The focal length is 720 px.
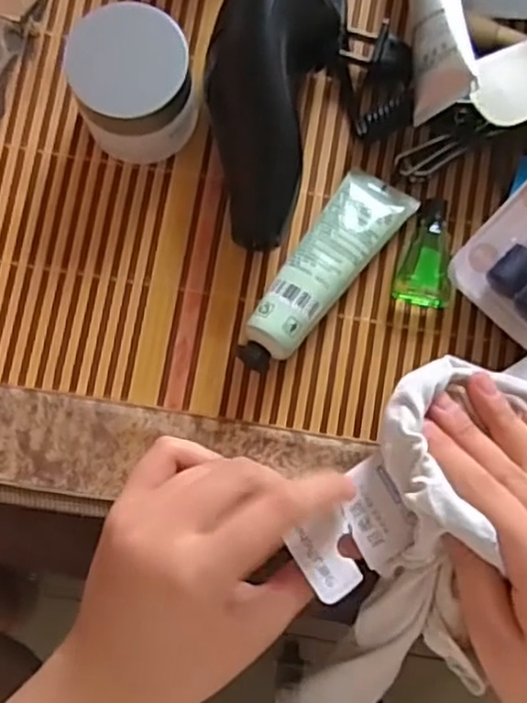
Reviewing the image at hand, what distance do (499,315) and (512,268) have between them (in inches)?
0.93

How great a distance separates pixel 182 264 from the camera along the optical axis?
1.126 feet

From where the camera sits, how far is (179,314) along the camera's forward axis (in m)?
0.338

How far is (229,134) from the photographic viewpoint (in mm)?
321

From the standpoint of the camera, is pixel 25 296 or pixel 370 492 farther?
pixel 25 296

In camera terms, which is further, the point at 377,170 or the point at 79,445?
the point at 377,170

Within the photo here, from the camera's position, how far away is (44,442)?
0.323 metres

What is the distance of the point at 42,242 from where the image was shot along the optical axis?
347 mm

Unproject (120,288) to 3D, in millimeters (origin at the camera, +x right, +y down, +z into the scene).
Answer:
(-67, -29, 342)

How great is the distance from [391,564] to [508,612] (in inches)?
2.06

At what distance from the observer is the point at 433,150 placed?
13.80 inches

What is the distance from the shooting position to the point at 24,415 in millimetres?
325

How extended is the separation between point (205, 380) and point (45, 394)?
73 mm

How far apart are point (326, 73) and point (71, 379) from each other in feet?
0.635

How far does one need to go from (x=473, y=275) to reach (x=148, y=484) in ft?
0.574

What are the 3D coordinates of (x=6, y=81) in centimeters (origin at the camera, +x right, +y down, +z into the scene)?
(-12.4, -13.0, 35.9)

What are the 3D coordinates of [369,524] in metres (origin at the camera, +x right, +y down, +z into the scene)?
(0.046, 0.076, 0.307)

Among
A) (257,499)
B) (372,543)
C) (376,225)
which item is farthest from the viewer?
(376,225)

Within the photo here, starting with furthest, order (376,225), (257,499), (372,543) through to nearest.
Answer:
(376,225), (372,543), (257,499)

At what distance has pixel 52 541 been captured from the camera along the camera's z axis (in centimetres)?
32.8

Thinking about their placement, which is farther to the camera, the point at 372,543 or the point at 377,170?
the point at 377,170

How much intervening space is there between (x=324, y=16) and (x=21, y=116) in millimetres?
151

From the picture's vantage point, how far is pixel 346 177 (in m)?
0.353
